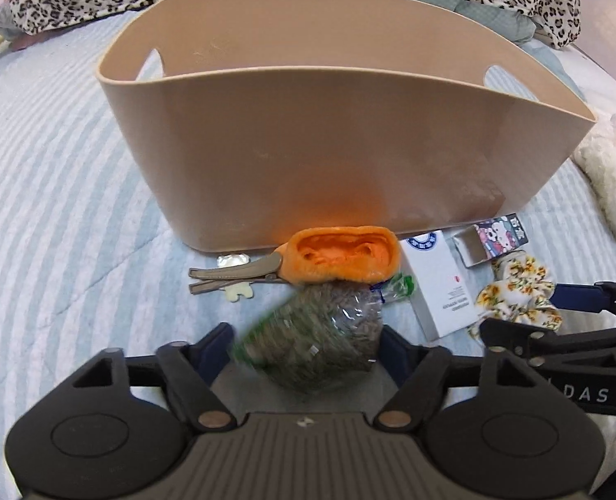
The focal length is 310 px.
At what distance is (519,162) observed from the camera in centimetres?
13.9

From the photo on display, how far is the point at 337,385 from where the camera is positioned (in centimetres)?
13.5

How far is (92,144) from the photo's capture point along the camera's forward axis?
0.205 m

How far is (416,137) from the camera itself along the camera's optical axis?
0.110 m

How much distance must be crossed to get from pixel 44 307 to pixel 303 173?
0.579 feet

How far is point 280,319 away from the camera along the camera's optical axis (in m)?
0.131

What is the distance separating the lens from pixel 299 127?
9.7cm

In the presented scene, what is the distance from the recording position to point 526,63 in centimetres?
17.8

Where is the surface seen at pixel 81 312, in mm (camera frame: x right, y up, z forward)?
(-132, -36, 140)

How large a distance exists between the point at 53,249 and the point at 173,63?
162 mm

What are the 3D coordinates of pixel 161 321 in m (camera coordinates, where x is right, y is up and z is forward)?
(-0.077, -0.037, 0.147)

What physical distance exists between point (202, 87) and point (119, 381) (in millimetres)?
86

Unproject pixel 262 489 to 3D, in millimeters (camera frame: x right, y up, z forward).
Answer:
(-8, -40, 40)

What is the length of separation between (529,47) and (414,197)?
788 mm

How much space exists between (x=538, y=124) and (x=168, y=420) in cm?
18.4

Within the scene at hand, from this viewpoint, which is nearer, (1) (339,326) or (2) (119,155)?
(1) (339,326)

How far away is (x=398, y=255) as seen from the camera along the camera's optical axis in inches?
5.94

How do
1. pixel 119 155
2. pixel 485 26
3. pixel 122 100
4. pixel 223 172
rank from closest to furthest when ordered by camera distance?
pixel 122 100
pixel 223 172
pixel 119 155
pixel 485 26

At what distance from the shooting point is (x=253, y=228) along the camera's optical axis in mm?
149

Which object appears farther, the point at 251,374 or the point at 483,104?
the point at 251,374

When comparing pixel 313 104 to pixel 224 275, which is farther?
pixel 224 275

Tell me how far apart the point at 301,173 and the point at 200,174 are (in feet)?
0.130

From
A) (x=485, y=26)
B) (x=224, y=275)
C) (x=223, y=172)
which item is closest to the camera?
(x=223, y=172)
